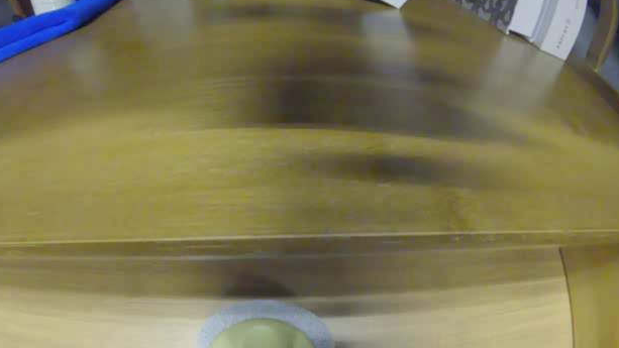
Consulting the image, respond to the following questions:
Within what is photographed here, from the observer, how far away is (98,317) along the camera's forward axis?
0.148 m

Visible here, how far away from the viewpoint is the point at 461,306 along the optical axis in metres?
0.170

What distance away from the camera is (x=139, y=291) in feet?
0.531

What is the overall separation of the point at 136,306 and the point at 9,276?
12.2 centimetres

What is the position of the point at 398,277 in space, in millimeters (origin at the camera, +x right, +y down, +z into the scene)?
(55, 68, 180)

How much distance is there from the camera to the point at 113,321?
148 millimetres

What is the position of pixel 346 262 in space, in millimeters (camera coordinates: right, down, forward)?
(23, 58, 182)

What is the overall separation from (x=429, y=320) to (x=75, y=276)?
22.9 cm

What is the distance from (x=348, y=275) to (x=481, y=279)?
92 mm

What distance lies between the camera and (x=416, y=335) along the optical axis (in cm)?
15.9

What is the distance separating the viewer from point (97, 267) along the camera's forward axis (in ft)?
0.547

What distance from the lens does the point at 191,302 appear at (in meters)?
0.162

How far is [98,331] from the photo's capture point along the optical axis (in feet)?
0.467

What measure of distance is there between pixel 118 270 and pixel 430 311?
0.195 metres

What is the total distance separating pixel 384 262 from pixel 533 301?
4.96 inches

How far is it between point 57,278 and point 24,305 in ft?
0.129

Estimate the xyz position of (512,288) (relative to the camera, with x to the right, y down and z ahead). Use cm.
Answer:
(14.5, 7.8, 17.9)

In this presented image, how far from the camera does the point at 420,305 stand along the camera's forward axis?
17.0 centimetres

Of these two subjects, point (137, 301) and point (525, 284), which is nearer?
point (137, 301)
